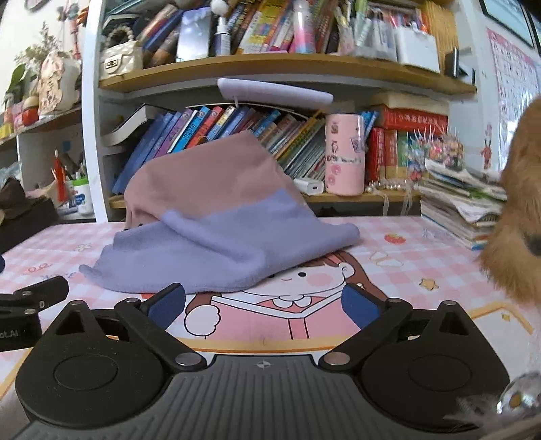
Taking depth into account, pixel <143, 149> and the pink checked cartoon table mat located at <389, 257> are fifty-six centimetres apart.
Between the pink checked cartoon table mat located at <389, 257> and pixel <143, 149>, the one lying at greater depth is pixel <143, 149>.
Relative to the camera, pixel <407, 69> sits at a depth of forty centimetres.
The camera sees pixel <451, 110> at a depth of forty-nine centimetres.
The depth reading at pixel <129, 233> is thirty-five centimetres.
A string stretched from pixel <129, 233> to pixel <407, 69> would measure sixty-two centimetres.
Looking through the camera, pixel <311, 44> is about forty-two centimetres away.
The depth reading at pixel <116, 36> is forty centimetres.
